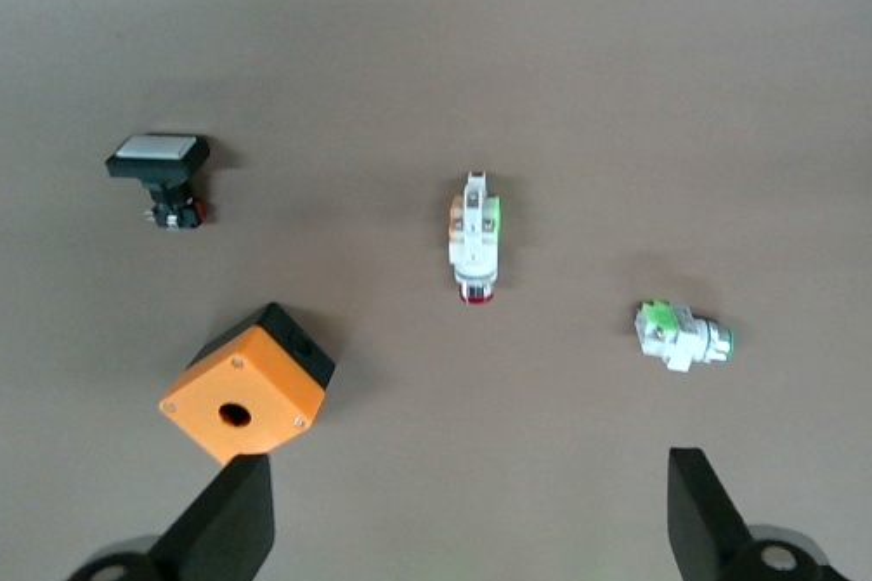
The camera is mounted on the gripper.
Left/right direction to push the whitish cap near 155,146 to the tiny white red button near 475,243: right.
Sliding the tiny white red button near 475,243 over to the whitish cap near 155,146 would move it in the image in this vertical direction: up.
